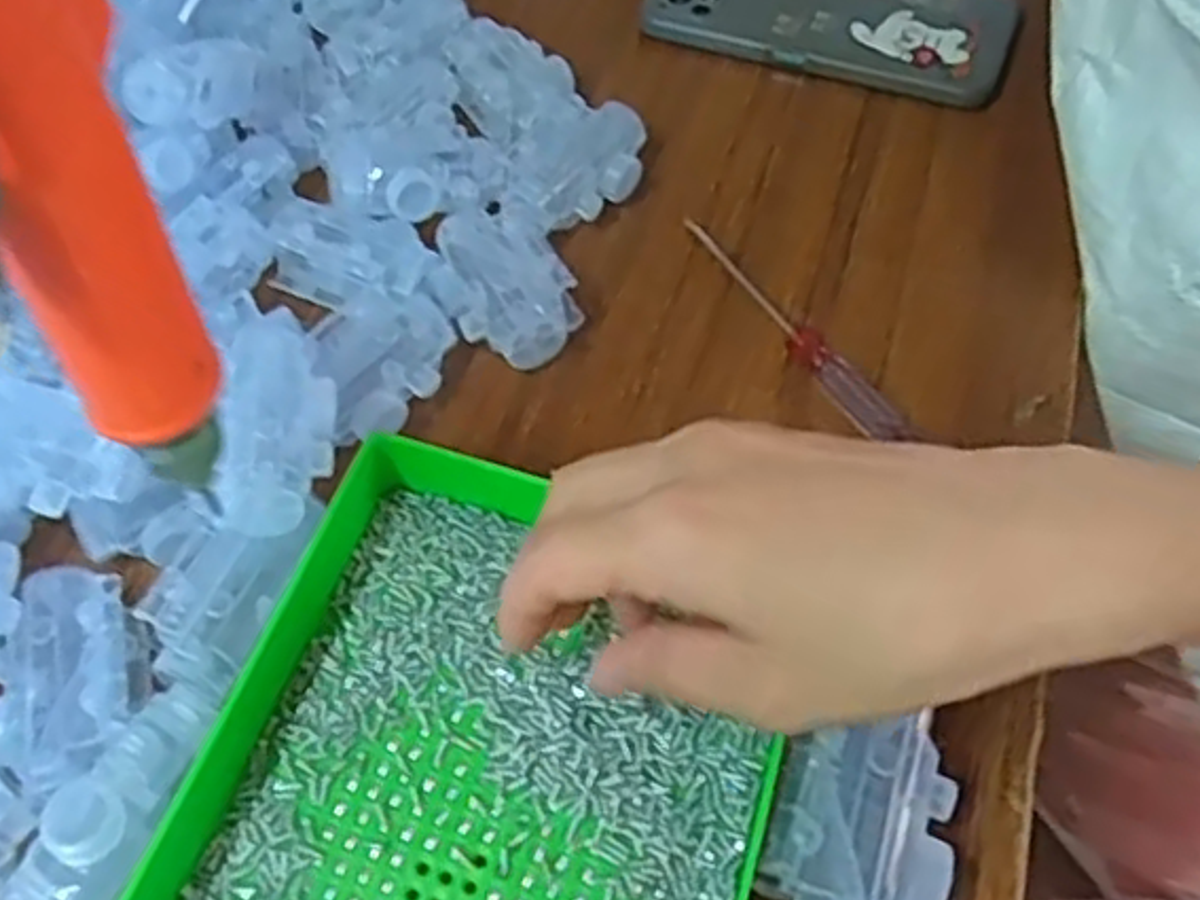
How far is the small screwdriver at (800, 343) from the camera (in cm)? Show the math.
Edge pixels: (686, 219), (897, 442)
Real size across the view ≈ 11.5 cm
Apparent size = √((897 - 686)² + (442 - 219)²) = 307 px
Focal length ≈ 1190 px
Distance = focal length · real size / apparent size = 1190 · 11.5 / 307 = 44.6 cm
